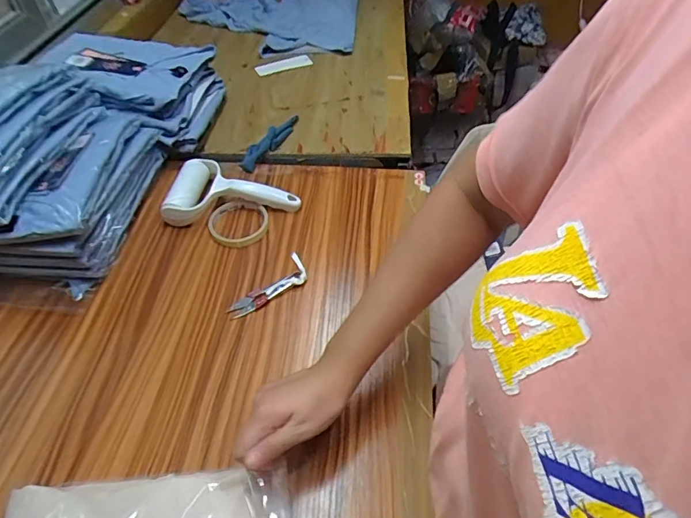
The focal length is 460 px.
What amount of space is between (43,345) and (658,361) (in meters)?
0.606

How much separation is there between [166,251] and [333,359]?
33.8 cm

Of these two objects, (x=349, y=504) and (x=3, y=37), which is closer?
(x=349, y=504)

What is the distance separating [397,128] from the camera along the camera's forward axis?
812 mm

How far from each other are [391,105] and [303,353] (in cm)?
54.8

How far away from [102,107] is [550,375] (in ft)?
2.351

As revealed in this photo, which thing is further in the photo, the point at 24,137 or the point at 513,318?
the point at 24,137

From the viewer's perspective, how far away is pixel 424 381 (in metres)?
0.510

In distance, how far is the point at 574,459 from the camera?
0.171 metres

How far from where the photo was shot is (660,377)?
0.155 m

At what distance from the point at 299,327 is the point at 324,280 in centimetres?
7.7

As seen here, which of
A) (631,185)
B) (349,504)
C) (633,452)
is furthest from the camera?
(349,504)

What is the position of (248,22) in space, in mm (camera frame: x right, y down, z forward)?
(-240, -586, 1138)

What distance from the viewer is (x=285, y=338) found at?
0.544 metres

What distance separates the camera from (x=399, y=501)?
1.383 ft

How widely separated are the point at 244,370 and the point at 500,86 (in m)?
1.926

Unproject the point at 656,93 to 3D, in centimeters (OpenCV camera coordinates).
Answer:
(12.3, -6.6, 18.3)

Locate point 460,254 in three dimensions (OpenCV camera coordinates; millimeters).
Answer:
(107, -4, 424)

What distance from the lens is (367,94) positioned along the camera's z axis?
91.3 cm

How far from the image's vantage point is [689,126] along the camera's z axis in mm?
170

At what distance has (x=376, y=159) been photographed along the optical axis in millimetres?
761

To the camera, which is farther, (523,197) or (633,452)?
(523,197)

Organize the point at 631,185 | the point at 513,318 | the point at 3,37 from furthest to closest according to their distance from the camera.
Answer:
the point at 3,37 > the point at 513,318 > the point at 631,185
